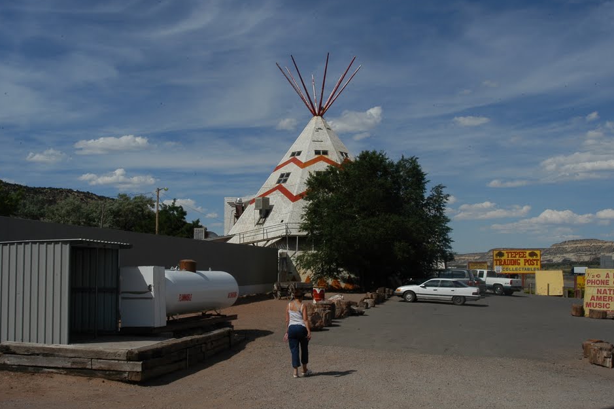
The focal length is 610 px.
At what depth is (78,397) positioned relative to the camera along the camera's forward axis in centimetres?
898

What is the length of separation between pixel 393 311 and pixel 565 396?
672 inches

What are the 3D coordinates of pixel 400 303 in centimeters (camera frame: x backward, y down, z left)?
(-3172, 521, -491)

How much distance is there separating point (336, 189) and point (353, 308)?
2284 centimetres

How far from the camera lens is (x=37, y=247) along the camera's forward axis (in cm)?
1086

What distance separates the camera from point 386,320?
71.3 ft

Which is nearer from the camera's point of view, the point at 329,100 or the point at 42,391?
the point at 42,391

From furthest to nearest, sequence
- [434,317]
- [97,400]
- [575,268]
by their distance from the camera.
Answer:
[575,268] → [434,317] → [97,400]

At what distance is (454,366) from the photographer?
11876 millimetres

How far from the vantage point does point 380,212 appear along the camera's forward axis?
144 ft

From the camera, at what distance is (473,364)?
478 inches

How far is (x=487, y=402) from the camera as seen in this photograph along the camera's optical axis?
8.86 metres

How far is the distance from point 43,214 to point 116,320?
67817 millimetres

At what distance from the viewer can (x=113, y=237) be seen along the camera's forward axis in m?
21.3

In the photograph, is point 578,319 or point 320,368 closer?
point 320,368

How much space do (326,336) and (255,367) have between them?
5.10m

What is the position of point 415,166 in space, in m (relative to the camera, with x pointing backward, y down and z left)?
(-48.01, -3.01, -8.62)

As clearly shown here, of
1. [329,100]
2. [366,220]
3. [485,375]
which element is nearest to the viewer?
[485,375]

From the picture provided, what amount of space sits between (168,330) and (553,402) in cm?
749

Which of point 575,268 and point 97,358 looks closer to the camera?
point 97,358

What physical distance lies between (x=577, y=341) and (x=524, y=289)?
51.6m

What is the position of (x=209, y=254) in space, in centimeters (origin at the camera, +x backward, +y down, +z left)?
(-3040, 252, 487)

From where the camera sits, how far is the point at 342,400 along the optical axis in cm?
901
